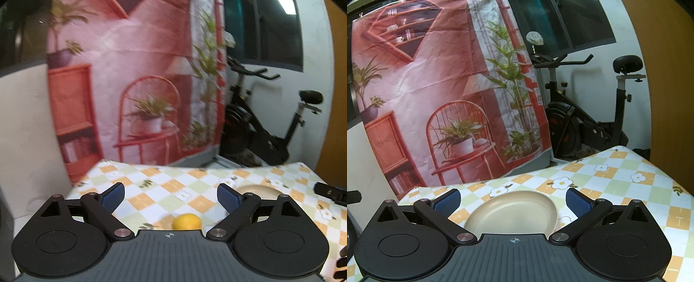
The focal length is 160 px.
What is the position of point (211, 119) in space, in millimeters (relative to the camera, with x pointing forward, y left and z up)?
(1266, -334, 222)

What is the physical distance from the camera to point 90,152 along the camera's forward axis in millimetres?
751

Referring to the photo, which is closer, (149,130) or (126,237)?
(126,237)

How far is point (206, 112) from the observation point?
121.2cm

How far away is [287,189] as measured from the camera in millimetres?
420

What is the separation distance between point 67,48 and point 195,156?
3.761ft

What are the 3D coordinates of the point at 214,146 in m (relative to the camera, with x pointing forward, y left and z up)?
(1.421, -0.397, 0.000)

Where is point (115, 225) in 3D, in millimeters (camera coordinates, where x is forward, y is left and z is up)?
(66, 25, -36)

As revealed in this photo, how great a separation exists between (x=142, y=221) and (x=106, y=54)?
715 mm

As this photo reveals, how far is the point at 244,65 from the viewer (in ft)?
4.564

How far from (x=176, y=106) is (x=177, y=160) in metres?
0.400

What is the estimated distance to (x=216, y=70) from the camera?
3.687 feet

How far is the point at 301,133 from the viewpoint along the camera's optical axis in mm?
1114

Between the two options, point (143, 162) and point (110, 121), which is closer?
point (110, 121)

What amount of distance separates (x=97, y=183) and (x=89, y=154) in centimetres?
33.5

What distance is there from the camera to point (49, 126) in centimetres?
79.2

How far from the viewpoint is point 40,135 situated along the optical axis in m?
0.766

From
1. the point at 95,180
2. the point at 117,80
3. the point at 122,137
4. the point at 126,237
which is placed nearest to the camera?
the point at 126,237

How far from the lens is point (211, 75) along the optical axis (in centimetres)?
111.9

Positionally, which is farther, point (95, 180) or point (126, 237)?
point (95, 180)

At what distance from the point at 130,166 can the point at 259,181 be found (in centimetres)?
45.8

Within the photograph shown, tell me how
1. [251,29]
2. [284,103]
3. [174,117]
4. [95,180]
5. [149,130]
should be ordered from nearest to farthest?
[95,180], [149,130], [174,117], [284,103], [251,29]

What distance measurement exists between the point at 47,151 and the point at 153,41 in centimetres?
92.4
